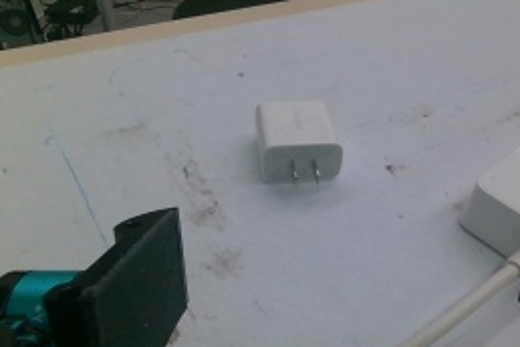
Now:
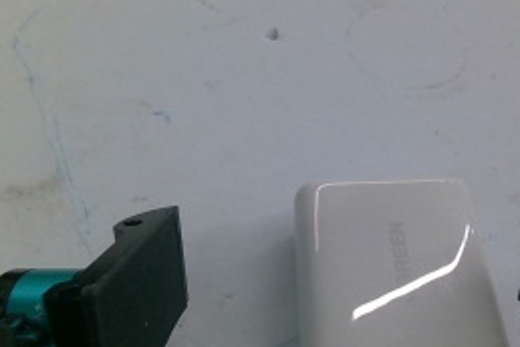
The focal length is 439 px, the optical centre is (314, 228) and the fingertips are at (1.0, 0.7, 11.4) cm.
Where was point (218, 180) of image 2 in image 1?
[218, 124]
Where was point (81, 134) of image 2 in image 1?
[150, 110]
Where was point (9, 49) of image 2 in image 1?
[107, 82]
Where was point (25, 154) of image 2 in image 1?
[123, 117]
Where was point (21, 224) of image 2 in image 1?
[127, 141]
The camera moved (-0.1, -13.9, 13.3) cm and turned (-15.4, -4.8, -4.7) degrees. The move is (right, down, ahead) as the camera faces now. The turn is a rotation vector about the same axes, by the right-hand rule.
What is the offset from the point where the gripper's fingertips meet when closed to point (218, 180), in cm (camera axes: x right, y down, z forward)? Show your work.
Same point in image 1: (218, 124)
Lens distortion: small
Corrected for the turn = (218, 124) rotated by (15.4, 4.8, 4.7) degrees = (262, -17)
Disparity in y = -17 - 180 = -197 px
Pixels from centre = -17 - 228 = -245 px
Depth = (focal length * move down - pixels from centre * move ahead) / disparity = (439 * (-13.9) - (-245) * 13.3) / (-197) = (-6102.1 - (-3258.5)) / (-197) = -2843.6 / (-197) = 14.4 cm
Right of the camera = (x - centre x) * depth / focal length = (218 - 314) * 14.4 / 439 = -3.1 cm
Down from the camera = (y - centre y) * depth / focal length = (180 - 228) * 14.4 / 439 = -1.6 cm
Offset = (right, down, depth) - fingertips = (-3.1, -1.6, 14.4) - (1.0, 0.7, 11.4) = (-4.1, -2.3, 3.0) cm
Between the fingers? no
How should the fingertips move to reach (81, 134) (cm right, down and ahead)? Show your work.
Same point in image 1: (150, 110)
Lens distortion: small
Corrected for the turn = (150, 110) rotated by (15.4, 4.8, 4.7) degrees = (190, -38)
Disparity in y = -38 - 134 = -172 px
Pixels from centre = -38 - 228 = -266 px
Depth = (focal length * move down - pixels from centre * move ahead) / disparity = (439 * (-13.9) - (-266) * 13.3) / (-172) = (-6102.1 - (-3537.8)) / (-172) = -2564.3 / (-172) = 14.9 cm
Right of the camera = (x - centre x) * depth / focal length = (81 - 314) * 14.9 / 439 = -7.9 cm
Down from the camera = (y - centre y) * depth / focal length = (134 - 228) * 14.9 / 439 = -3.2 cm
Offset = (right, down, depth) - fingertips = (-7.9, -3.2, 14.9) - (1.0, 0.7, 11.4) = (-8.9, -3.9, 3.5) cm
Between the fingers? no
